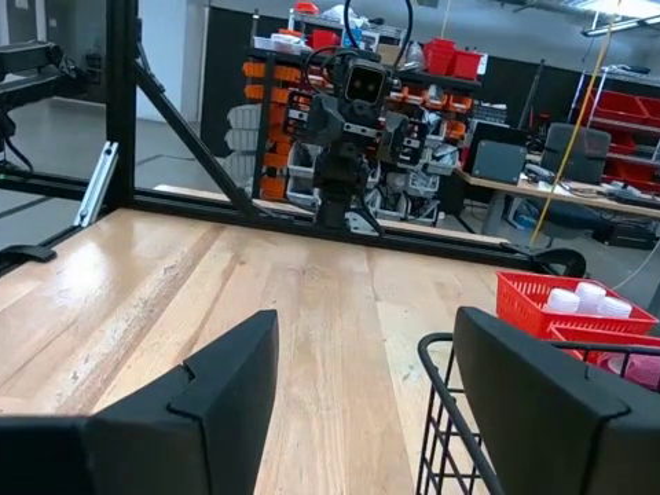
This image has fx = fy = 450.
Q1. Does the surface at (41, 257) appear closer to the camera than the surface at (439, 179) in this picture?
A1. yep

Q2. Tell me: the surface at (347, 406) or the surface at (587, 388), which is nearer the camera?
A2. the surface at (587, 388)

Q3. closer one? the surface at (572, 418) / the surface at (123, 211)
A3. the surface at (572, 418)

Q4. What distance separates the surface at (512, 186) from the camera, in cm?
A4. about 223.1 cm

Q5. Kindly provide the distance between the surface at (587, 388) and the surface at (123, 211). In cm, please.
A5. about 76.7 cm

